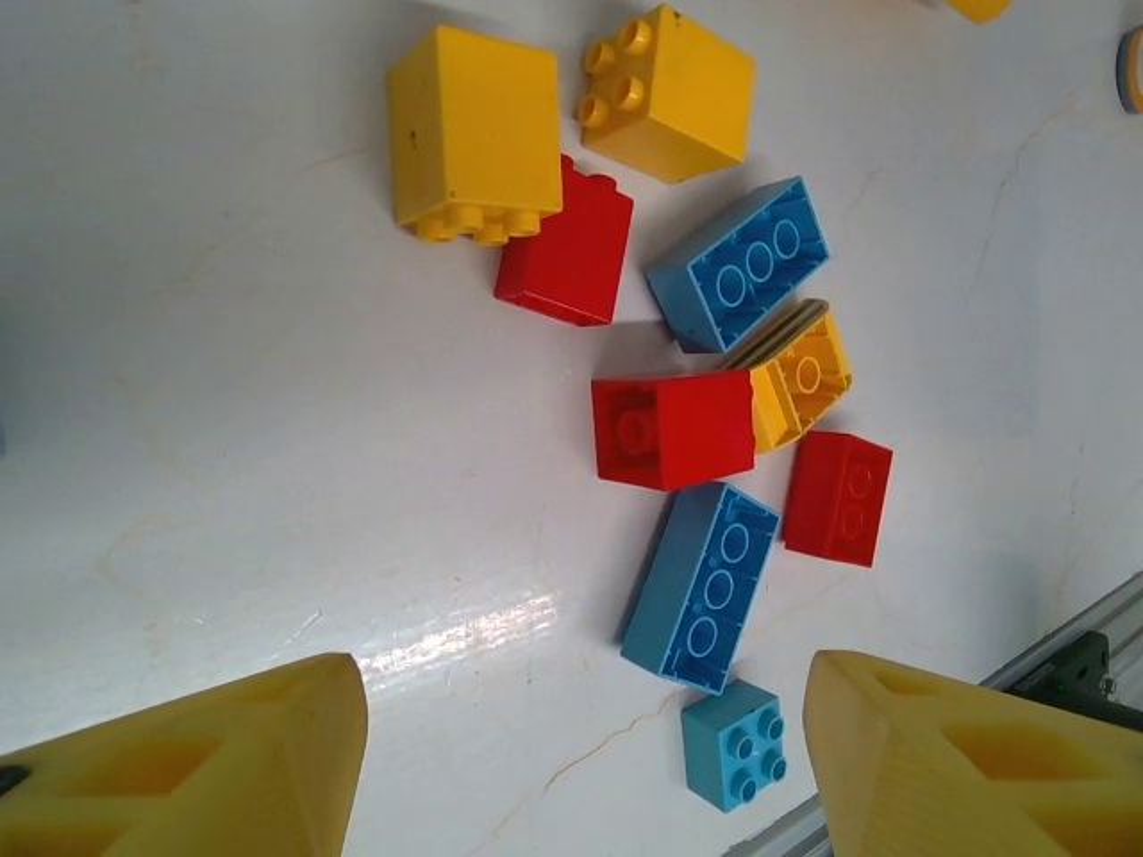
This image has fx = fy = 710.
Q1. How much length does the blue lego at x=711, y=552 have?
[A] 23.5 cm [B] 12.3 cm [C] 6.4 cm
A1. C

Q2. Measure the width of the small blue brick at x=733, y=731 from the image.
[A] 1.8 cm [B] 7.2 cm [C] 3.6 cm [D] 0.9 cm
A2. C

Q3. What is the distance between the small blue brick at x=733, y=731 and the blue lego at x=711, y=552, measured point to point?
[A] 18.6 cm [B] 11.1 cm [C] 6.7 cm [D] 30.9 cm
A3. C

Q4. Tell me how far into the scene the blue lego at x=711, y=552 sits, measured from the camera.
[A] 39.0 cm [B] 22.9 cm
A4. B

